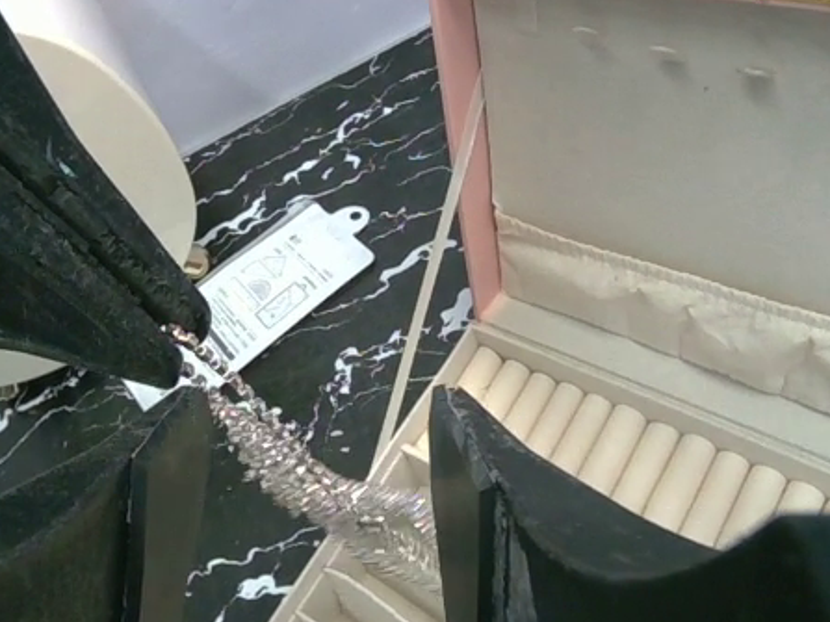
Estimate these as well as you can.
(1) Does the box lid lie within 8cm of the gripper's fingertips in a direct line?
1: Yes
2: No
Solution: 2
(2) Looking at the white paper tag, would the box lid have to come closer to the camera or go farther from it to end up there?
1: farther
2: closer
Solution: 1
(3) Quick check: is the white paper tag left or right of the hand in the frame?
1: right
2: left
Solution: 2
